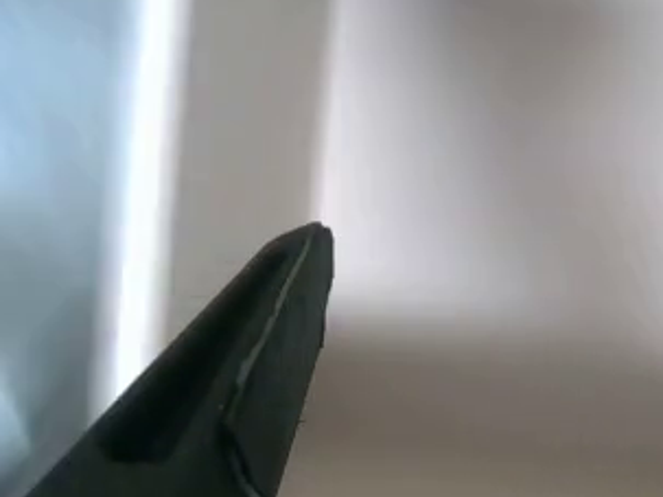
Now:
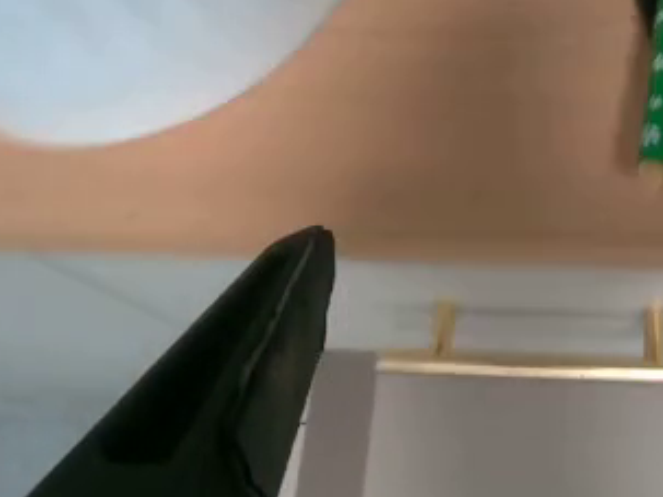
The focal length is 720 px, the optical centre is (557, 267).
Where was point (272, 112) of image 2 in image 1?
out of view
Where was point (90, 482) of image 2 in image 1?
on the gripper
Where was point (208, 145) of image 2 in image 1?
out of view
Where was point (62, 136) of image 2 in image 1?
out of view
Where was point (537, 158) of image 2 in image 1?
out of view
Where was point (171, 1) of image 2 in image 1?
out of view
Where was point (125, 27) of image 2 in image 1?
out of view
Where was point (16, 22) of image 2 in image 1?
out of view
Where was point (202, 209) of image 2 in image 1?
out of view
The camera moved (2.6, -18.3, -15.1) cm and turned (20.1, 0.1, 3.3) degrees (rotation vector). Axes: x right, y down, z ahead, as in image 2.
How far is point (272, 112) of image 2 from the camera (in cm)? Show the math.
Same point in image 1: out of view, so can't triangulate
Estimated depth ≈ 22.0 cm
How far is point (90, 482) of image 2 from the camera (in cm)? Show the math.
Same point in image 1: it moves with the camera, so can't triangulate
Estimated depth ≈ 7.5 cm
